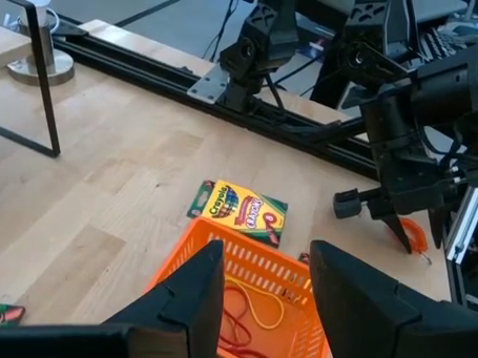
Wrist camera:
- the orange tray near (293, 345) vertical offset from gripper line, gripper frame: 18.9 centimetres down
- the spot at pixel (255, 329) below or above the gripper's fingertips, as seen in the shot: below
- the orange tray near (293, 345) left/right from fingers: 4.4 centimetres right
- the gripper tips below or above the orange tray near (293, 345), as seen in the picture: above
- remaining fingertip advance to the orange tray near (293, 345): 15.4 centimetres
